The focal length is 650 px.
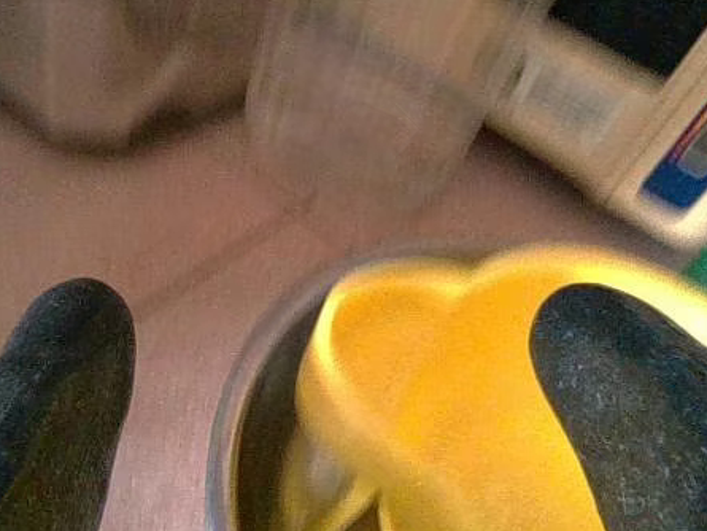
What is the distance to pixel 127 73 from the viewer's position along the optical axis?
196 mm

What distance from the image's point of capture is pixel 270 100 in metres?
0.24

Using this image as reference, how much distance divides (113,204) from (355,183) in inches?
3.41

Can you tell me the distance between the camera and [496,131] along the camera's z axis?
0.28m

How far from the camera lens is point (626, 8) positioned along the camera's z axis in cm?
21.9

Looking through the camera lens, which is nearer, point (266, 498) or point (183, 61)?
point (266, 498)

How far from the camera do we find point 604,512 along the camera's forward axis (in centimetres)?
8.6

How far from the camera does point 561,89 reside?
244mm

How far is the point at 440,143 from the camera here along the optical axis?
0.25 metres

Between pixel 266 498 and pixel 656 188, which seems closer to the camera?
pixel 266 498

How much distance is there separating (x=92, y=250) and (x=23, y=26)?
70 millimetres

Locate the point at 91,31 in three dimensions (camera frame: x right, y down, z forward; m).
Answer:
(-0.077, -0.069, 0.182)

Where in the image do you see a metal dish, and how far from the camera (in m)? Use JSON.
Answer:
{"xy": [234, 458], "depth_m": 0.129}

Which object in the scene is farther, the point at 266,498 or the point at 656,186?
the point at 656,186

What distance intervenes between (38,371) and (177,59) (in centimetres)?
15.9

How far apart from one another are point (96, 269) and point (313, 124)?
0.323 feet

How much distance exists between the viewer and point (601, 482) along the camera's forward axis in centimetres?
8.7

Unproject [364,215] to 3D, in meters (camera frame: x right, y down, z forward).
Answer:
(0.004, -0.018, 0.235)
